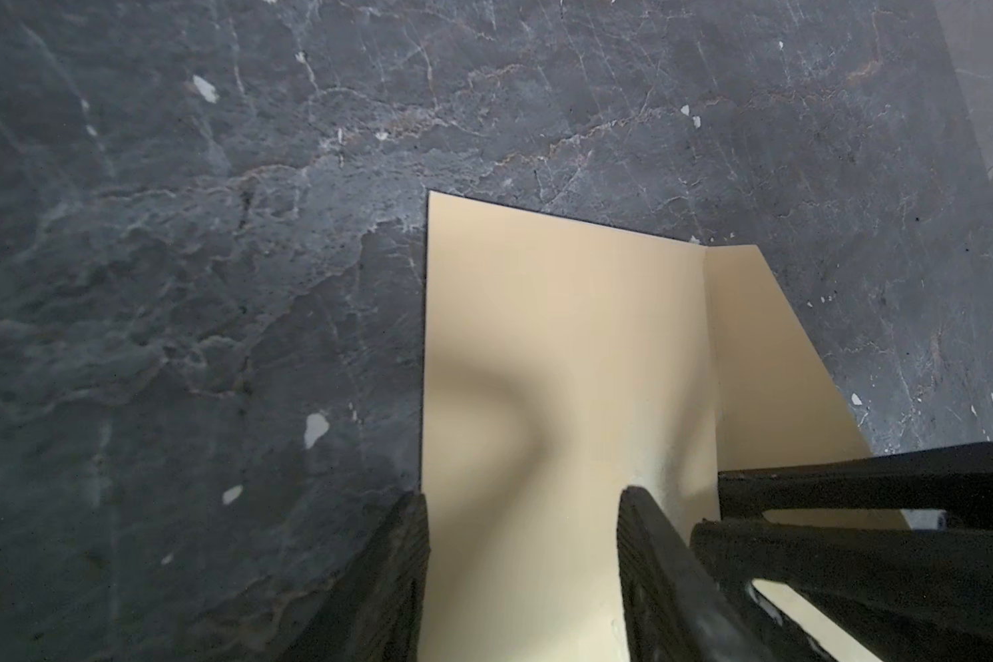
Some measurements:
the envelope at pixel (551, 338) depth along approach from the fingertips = 4.2 cm
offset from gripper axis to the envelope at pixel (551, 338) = 0.9 cm to the right; 1.5 cm up
